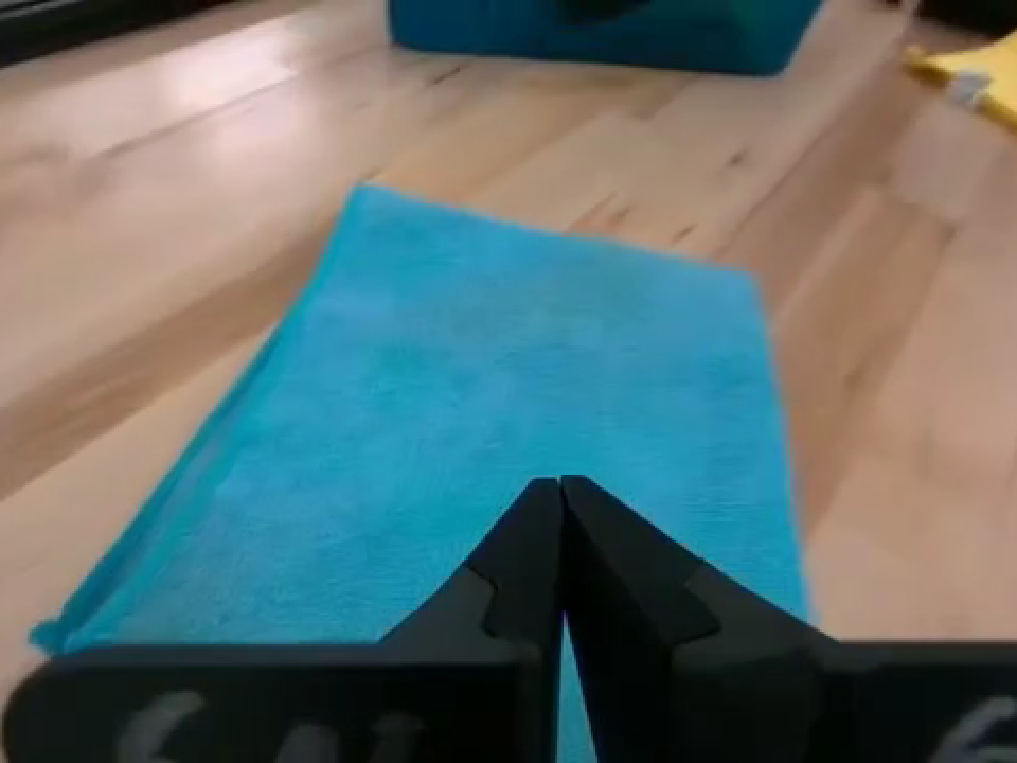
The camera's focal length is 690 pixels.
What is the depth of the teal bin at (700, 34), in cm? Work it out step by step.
True size ≈ 23.0 cm
Edge pixels: (393, 37), (801, 37)
Size in pixels = 801 - 393 = 408 px
Distance from the camera = focal length * true size / size in pixels = 690 * 23.0 / 408 = 38.9 cm
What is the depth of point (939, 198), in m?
0.329
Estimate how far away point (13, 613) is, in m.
0.157
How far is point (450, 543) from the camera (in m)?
0.180
